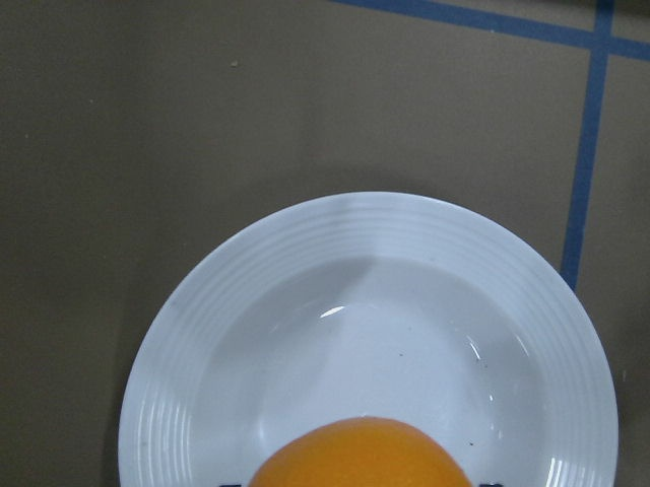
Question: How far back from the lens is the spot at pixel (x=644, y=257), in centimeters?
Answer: The camera is 24.7cm from the spot at pixel (x=644, y=257).

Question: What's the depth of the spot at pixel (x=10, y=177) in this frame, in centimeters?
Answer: I'd say 23.1cm.

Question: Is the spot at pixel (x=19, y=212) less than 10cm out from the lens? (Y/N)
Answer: N

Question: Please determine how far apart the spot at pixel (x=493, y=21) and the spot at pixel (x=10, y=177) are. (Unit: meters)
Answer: That's roughly 0.255m.

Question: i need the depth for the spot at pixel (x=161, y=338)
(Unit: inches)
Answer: The spot at pixel (x=161, y=338) sits about 7.7in away.

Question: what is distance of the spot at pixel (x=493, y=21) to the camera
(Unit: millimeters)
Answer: 244mm, roughly.

